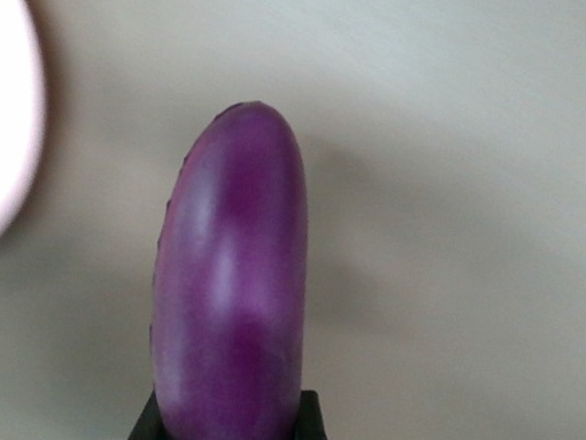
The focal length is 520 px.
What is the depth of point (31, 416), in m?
0.30
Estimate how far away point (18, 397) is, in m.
0.29
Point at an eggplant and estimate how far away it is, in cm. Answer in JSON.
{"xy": [231, 259], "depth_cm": 11.7}
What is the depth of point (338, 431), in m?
0.28
